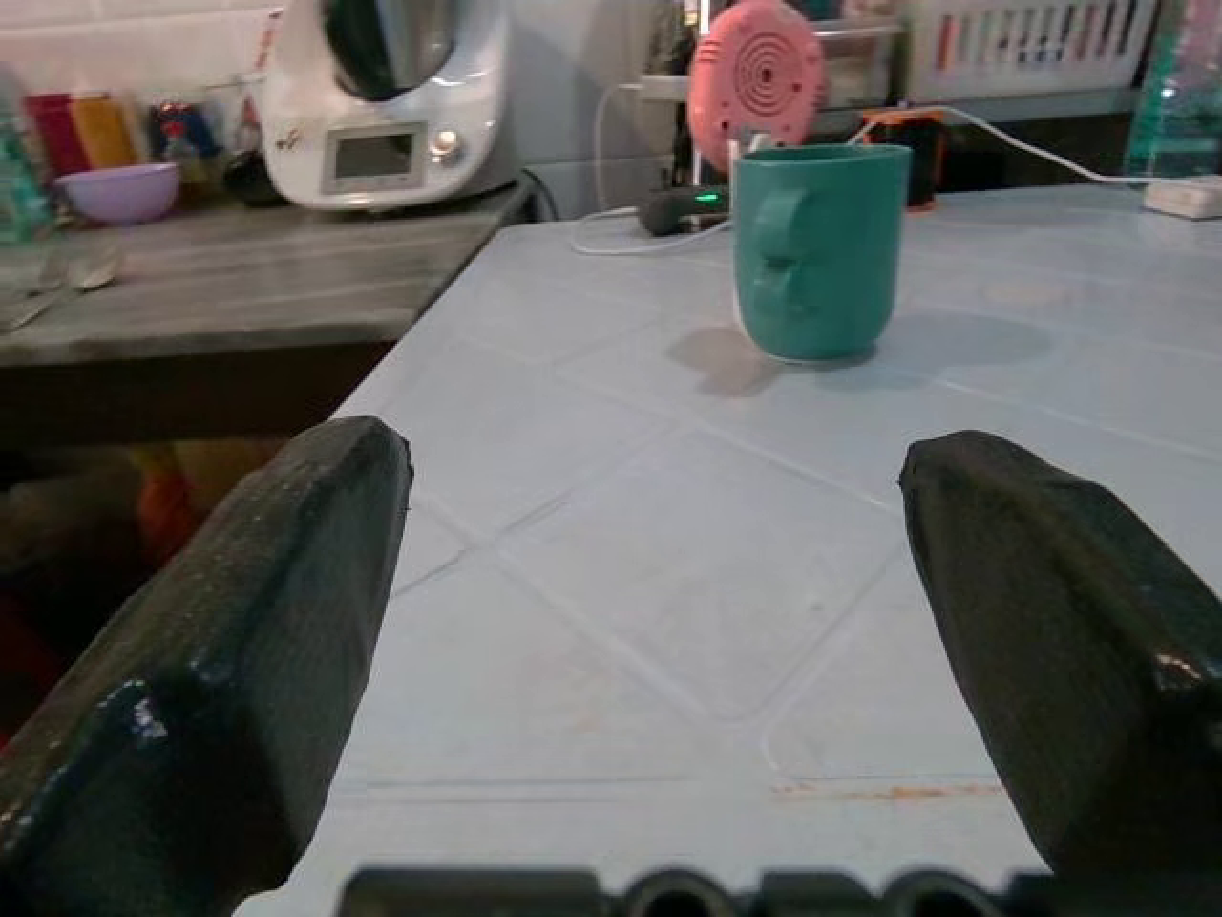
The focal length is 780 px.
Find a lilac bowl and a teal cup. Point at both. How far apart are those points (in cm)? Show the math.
Lilac bowl: pixel (125, 195), depth ~ 99.1 cm
Teal cup: pixel (816, 209), depth ~ 34.0 cm
Gap across the image ~ 74.7 cm
Depth gap = 99.1 - 34.0 = 65.1 cm
Straight-line distance = sqrt(gap across the image**2 + depth gap**2) = sqrt(74.7**2 + 65.1**2) = 99.1 cm
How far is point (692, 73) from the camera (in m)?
0.71
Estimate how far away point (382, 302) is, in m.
0.56
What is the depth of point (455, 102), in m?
0.88
